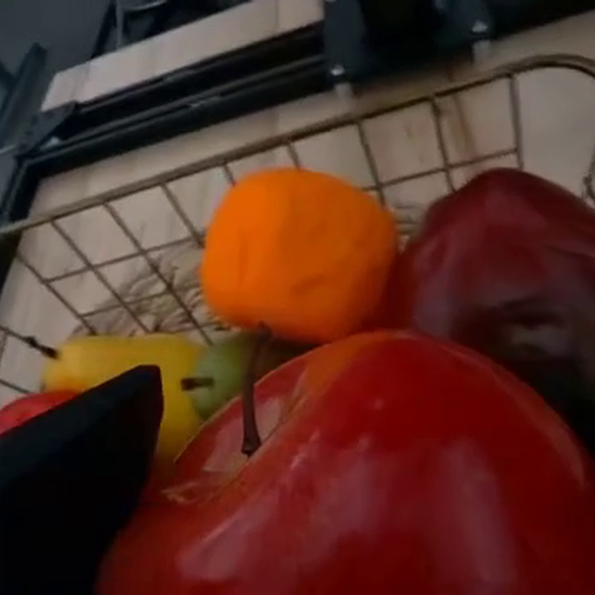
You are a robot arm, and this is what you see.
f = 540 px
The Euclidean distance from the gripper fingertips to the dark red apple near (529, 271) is 2.7in.
